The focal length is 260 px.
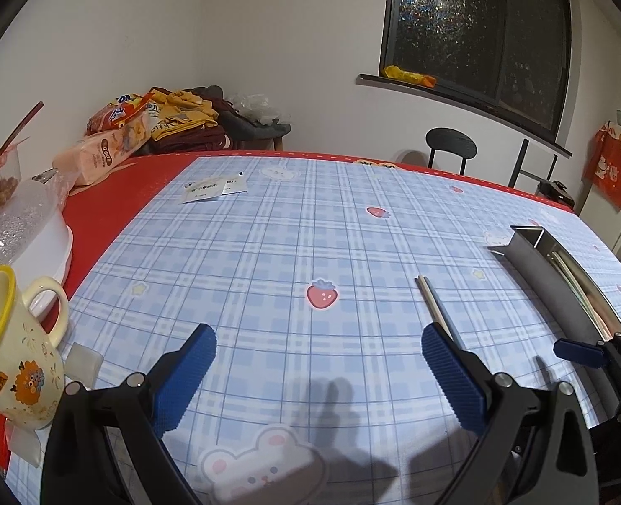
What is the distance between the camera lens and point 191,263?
221 millimetres

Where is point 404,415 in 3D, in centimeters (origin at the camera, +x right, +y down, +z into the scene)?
(5.6, 9.9, 12.7)

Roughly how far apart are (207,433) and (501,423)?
14.1 cm

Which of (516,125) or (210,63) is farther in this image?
(516,125)

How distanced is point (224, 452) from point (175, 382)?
0.07 meters

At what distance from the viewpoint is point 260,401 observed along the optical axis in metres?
0.13

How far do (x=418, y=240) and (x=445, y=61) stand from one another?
51.20 inches

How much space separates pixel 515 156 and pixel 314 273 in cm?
159.9

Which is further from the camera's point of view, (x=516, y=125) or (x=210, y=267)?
(x=516, y=125)

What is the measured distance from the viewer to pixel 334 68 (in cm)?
92.9

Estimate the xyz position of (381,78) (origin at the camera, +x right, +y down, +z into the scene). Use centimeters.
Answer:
(30.8, -77.1, 92.6)

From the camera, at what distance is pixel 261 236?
10.20 inches

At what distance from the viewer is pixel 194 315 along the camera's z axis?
0.18 meters

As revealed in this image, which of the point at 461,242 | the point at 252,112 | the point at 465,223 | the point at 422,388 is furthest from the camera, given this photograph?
the point at 252,112

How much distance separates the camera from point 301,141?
1.14m

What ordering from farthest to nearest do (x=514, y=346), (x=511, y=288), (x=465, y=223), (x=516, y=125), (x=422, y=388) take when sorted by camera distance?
(x=516, y=125), (x=465, y=223), (x=511, y=288), (x=514, y=346), (x=422, y=388)

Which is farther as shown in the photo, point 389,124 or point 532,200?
point 389,124

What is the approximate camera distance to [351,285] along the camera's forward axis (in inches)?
8.44

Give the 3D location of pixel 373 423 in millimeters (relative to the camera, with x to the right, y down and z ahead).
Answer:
(36, 100, 124)

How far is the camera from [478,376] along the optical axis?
63mm

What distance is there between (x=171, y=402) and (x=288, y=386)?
90 millimetres

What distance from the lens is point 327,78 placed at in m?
0.96

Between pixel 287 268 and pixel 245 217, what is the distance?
0.323ft
